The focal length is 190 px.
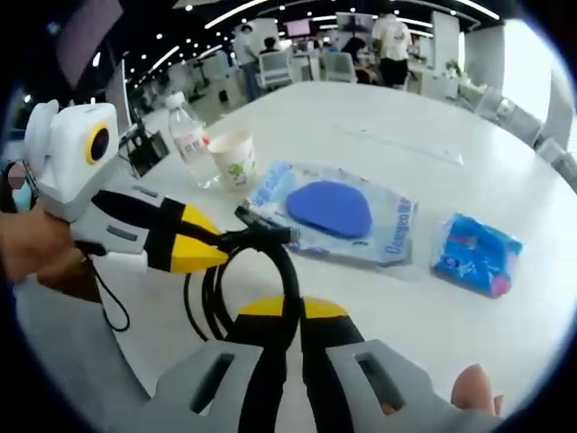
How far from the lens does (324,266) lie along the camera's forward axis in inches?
7.60

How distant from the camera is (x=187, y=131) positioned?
0.243 meters

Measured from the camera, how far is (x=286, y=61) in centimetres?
211.2

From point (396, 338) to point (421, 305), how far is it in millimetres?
43

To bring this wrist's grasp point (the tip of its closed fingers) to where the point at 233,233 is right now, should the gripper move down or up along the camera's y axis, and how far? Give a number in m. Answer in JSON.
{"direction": "up", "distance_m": 0.039}

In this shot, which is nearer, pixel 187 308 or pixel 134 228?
pixel 134 228

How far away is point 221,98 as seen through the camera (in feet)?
12.341

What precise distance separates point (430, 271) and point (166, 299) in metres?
0.313

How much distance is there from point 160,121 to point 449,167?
208.0 cm

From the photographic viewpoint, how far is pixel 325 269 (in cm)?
19.1

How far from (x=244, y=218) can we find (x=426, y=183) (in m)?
0.275

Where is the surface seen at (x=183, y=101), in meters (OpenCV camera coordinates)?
(-0.170, -0.174, 0.226)

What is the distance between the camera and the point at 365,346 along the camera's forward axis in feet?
0.177

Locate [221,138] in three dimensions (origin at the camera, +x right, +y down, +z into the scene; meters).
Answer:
(-0.113, -0.119, 0.274)

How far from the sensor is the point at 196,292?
7.46 inches

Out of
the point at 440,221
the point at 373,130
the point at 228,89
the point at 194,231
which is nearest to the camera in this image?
the point at 194,231

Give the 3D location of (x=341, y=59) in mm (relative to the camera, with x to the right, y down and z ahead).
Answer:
(595, -1873, 1716)

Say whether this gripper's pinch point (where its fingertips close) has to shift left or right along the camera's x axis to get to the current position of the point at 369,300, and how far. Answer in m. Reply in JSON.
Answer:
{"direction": "right", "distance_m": 0.062}

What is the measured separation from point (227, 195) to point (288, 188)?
10.5cm

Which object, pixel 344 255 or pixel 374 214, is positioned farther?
pixel 374 214

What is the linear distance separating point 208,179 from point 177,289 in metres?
0.205

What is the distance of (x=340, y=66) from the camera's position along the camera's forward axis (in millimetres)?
1802

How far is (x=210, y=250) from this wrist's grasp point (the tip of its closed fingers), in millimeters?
78

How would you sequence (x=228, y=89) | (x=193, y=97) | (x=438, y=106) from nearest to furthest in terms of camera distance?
1. (x=438, y=106)
2. (x=228, y=89)
3. (x=193, y=97)

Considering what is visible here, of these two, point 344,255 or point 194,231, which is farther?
point 344,255

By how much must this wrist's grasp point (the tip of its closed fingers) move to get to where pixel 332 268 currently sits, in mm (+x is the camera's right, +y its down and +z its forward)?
(30, 2, 62)

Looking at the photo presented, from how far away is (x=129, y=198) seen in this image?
0.114 metres
